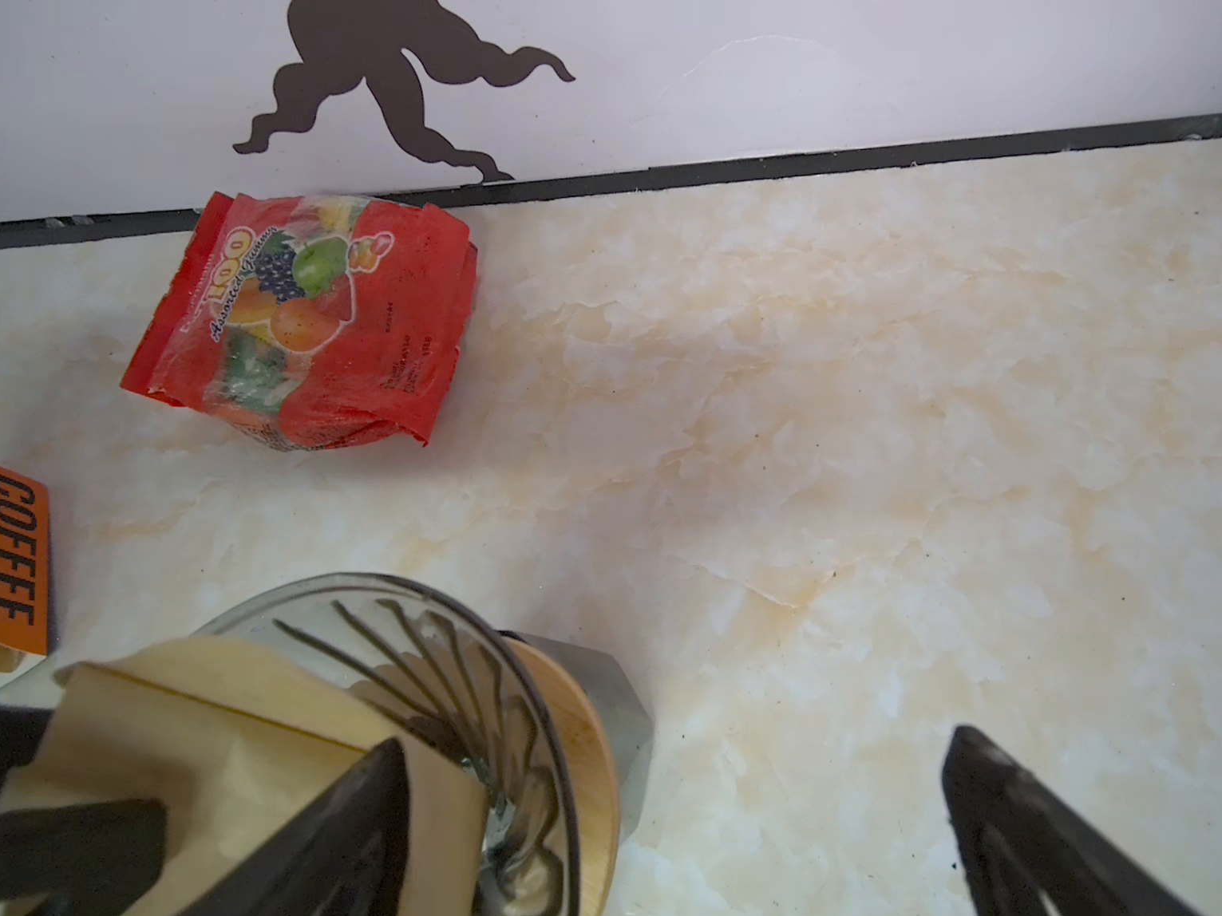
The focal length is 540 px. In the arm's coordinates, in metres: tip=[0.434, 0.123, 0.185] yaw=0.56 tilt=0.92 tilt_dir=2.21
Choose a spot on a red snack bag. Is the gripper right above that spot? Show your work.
Red snack bag: pixel (308, 324)
Spot straight below the gripper: (708, 740)
Offset right in the image ≈ -0.214 m
Offset up in the image ≈ 0.198 m
Image right, in the arm's axes = (cos(yaw), sin(yaw)) = (cos(0.56), sin(0.56)) = (0.847, 0.531)
Image up, in the arm's axes = (-sin(yaw), cos(yaw)) = (-0.531, 0.847)
Move = offset right × image right + offset up × image up = -0.214 × (0.847, 0.531) + 0.198 × (-0.531, 0.847) = (-0.286, 0.054) m
Goal = tip + move = (0.434, 0.123) + (-0.286, 0.054) = (0.148, 0.177) m
Length of the move = √((-0.286)² + 0.054²) = 0.291 m
Lined up (within 0.02 m)? 0.291 ≥ 0.02, so no
